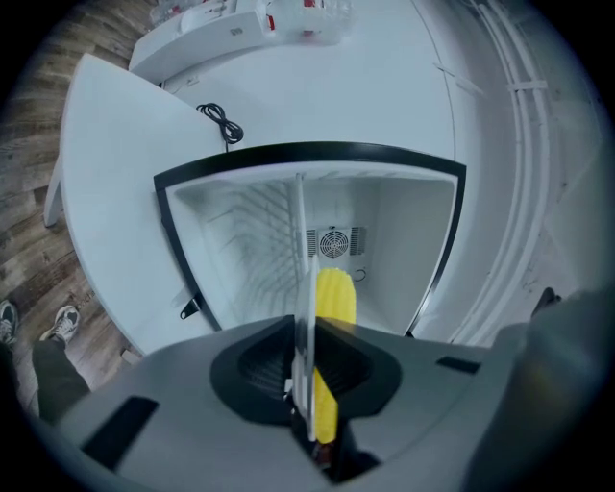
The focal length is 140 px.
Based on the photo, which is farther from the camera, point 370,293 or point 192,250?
point 370,293

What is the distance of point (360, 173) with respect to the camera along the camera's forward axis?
18.2cm

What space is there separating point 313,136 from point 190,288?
2.202 feet

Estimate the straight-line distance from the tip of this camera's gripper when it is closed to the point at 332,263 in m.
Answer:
0.337

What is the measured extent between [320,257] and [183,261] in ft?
1.103

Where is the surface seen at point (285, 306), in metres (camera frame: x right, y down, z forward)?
(-0.066, 0.187, 0.431)

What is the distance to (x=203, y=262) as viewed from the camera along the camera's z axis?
21.0 cm

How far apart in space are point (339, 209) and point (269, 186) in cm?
19.1

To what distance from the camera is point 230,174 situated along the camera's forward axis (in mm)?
141

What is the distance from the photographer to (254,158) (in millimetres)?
137

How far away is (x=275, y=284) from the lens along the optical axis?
0.464 meters

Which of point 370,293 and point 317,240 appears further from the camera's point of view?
point 370,293

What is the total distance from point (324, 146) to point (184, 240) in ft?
0.730

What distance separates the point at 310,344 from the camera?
0.298 feet

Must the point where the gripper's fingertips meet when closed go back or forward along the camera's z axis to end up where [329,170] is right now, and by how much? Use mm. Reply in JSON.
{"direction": "forward", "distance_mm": 49}

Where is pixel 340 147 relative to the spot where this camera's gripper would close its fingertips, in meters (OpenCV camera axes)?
(0.028, -0.160, 0.027)

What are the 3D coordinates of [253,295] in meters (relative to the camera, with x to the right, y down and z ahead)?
(-0.164, 0.151, 0.416)

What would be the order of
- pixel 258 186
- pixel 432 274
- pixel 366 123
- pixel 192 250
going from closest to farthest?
1. pixel 192 250
2. pixel 432 274
3. pixel 258 186
4. pixel 366 123

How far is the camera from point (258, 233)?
1.276ft

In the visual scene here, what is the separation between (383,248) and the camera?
0.377 m

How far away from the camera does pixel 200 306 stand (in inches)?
8.76

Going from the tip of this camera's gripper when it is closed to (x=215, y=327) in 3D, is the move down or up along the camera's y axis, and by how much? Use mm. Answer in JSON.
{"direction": "down", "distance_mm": 114}

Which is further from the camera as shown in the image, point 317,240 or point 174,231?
point 317,240

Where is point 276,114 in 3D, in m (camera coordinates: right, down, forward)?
(-0.130, -0.558, 0.481)

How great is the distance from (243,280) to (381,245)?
392 millimetres

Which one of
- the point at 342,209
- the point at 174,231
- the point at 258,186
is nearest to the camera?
the point at 174,231

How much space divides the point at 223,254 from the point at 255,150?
21.6 cm
